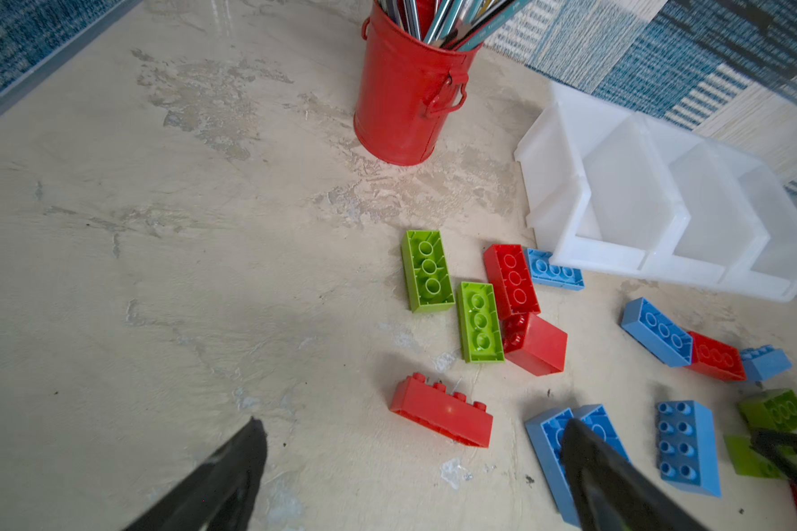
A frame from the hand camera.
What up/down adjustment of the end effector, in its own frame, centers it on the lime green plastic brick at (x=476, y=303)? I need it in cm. 6.5 cm down.
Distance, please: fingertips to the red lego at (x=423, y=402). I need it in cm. 10.7 cm.
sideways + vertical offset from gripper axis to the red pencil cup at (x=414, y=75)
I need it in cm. 0.4 cm right / 10.3 cm up.
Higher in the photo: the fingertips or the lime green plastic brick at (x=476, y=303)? The lime green plastic brick at (x=476, y=303).
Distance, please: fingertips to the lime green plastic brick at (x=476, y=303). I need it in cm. 18.4 cm.
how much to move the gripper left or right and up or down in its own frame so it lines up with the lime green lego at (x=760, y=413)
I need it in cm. 35.4 cm right / 17.8 cm down.
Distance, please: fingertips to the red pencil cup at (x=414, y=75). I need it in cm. 23.1 cm.
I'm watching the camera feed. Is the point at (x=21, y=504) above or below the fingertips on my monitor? Below.
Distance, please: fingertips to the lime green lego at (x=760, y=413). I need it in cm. 42.1 cm.
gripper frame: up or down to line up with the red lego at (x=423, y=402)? Down.
